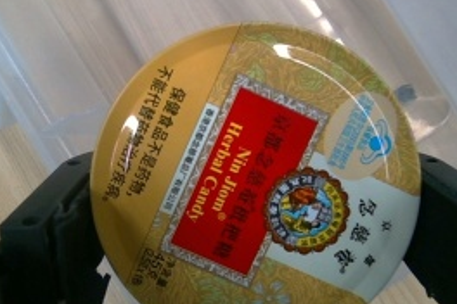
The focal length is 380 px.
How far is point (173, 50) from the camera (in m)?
0.073
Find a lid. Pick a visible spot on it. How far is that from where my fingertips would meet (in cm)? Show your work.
Where the fingertips would meet: at (243, 165), depth ~ 11.2 cm
Lid: at (257, 170), depth ~ 7.4 cm
Forward = object depth - fingertip depth = 7.4 - 11.2 = -3.8 cm
Right of the fingertips ~ 0.0 cm
Down from the fingertips ~ -0.1 cm
Distance = sqrt(forward**2 + right**2 + down**2) = sqrt((-3.8)**2 + 0.0**2 + (-0.1)**2) = 3.8 cm
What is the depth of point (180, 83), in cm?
7.3
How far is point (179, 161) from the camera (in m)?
0.074
